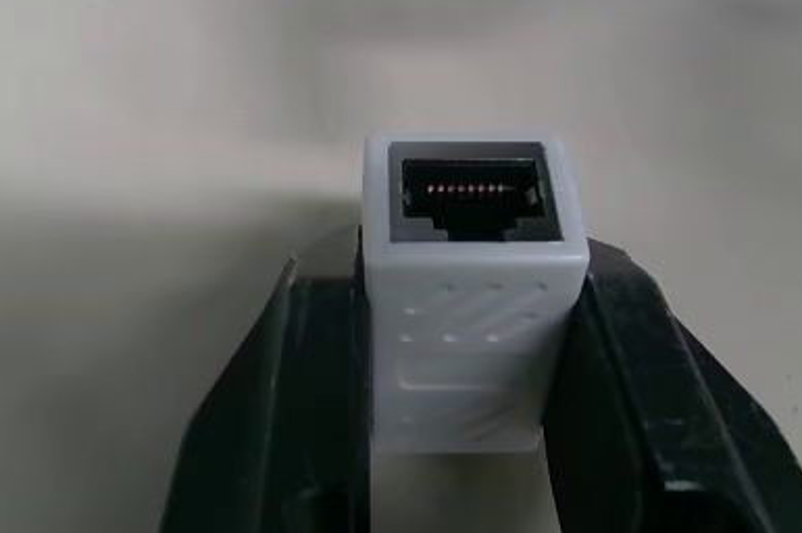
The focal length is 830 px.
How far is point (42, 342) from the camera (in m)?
0.10
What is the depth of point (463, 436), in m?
0.09
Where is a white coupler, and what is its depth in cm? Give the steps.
Position in the image: (467, 284)
Edges: (367, 294), (578, 294)
Size in pixels = 578 - 367 = 211 px
True size ≈ 2.0 cm
Depth = focal length * true size / size in pixels = 830 * 2.0 / 211 = 7.9 cm
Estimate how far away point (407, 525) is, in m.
0.09
